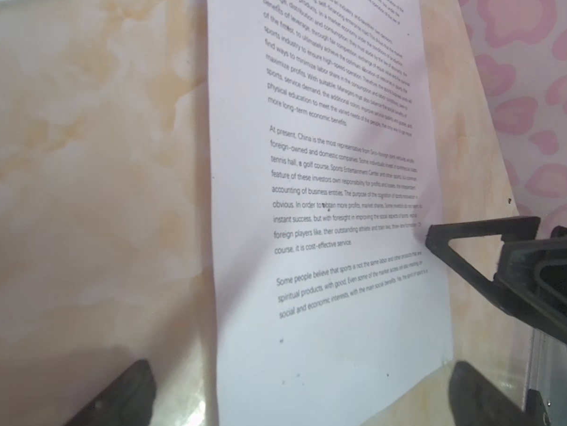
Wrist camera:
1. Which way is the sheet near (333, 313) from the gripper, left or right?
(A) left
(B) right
B
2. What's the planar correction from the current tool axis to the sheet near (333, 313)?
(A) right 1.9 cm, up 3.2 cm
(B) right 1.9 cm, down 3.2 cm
B
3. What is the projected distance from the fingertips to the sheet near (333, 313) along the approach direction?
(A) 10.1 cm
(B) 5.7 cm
B
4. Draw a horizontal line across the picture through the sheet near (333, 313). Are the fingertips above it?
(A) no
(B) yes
A
